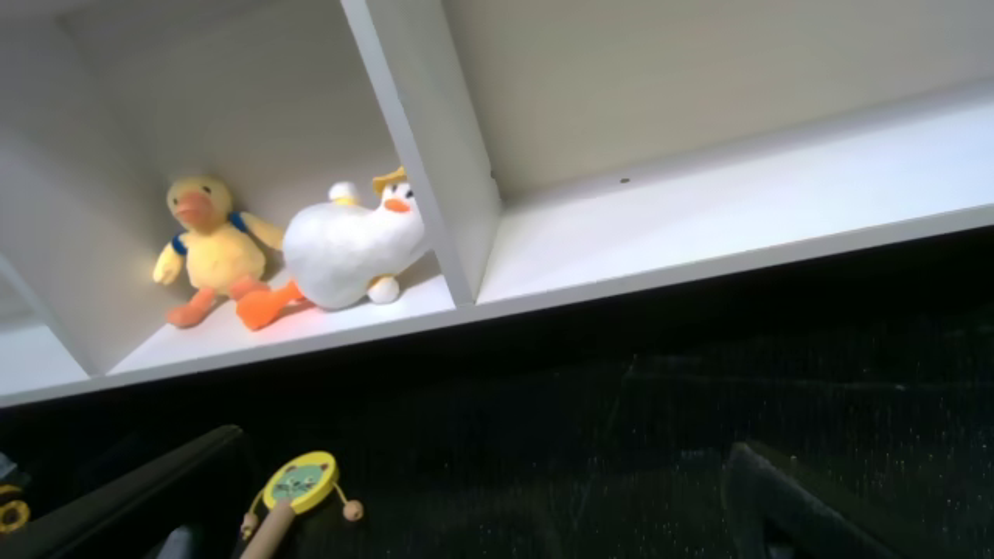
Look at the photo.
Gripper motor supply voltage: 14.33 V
left/right distance from the fingertips to the yellow duck @ (x=205, y=247)
In centimetres, please. -> The lateral shift required before the jaws line up with the yellow duck @ (x=205, y=247) is 25.9 centimetres left.
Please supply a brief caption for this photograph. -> Plush birds on a white shelf
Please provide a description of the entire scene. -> Two plush birds, one yellow and one white, rest in a compartment of a white shelving unit, while the adjoining compartment to the right appears empty. Below the shelf is a dark surface, on which a small yellow rattle drum with a wooden handle and beads on strings is visible. Dark gripper fingers extend into the lower left and lower right of the view.
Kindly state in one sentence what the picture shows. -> The picture shows a white shelf holding two plush birds above a dark surface, with a yellow rattle drum and dark gripper fingers in the lower part of the view.
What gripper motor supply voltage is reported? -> 14.33 V
Is the yellow duck @ (x=205, y=247) still farther away than 51 centimetres along the line the tool tip is pointing? (Y/N) -> N
